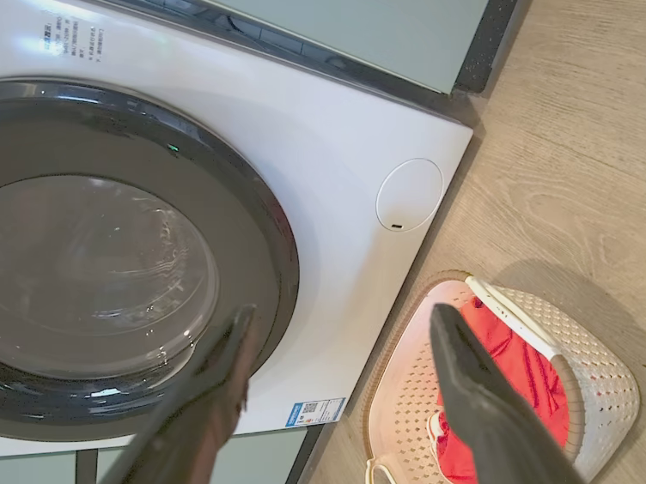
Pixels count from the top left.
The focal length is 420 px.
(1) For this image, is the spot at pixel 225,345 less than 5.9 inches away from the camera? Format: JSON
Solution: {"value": true}
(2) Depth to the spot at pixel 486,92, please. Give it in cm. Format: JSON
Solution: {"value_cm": 61.0}
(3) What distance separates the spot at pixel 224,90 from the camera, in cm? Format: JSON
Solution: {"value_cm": 44.6}
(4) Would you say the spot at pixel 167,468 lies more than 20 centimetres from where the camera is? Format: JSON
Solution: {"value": false}
